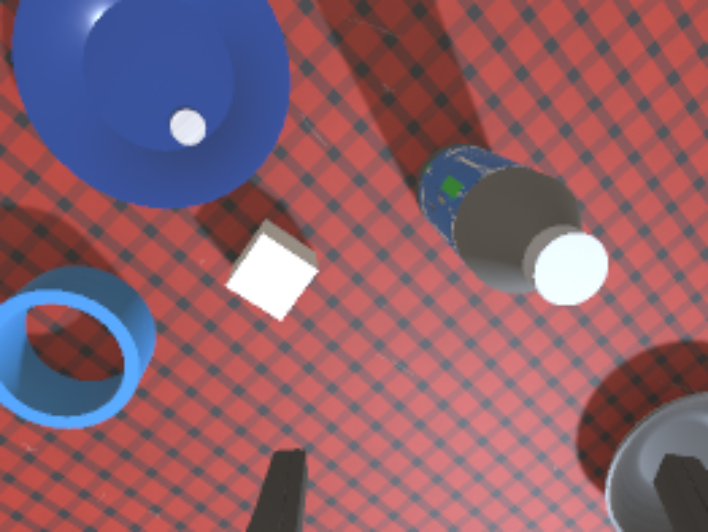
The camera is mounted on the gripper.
<question>Estimate the extra distance from the camera to the coin seen at x=187, y=128 compared with the bottle seen at x=512, y=225.
a. 12 cm
b. 23 cm</question>
<answer>a</answer>
<question>So which is further, the cube seen at x=274, y=271 or the spot at pixel x=501, y=233?
a. the cube seen at x=274, y=271
b. the spot at pixel x=501, y=233</question>
<answer>a</answer>
<question>Need depth of the plate seen at x=147, y=60 from the camera.
a. 14 cm
b. 37 cm
c. 23 cm</question>
<answer>b</answer>
<question>how far the cube seen at x=274, y=271 from the plate seen at x=147, y=60
a. 23 cm
b. 14 cm
c. 9 cm</question>
<answer>b</answer>
<question>For my depth test, please say which of the spot at pixel x=49, y=290 and the spot at pixel x=558, y=382 is the farther object.
a. the spot at pixel x=49, y=290
b. the spot at pixel x=558, y=382</question>
<answer>b</answer>
<question>So how far is the bottle seen at x=512, y=225 from the coin seen at x=187, y=128?
a. 35 cm
b. 22 cm</question>
<answer>b</answer>
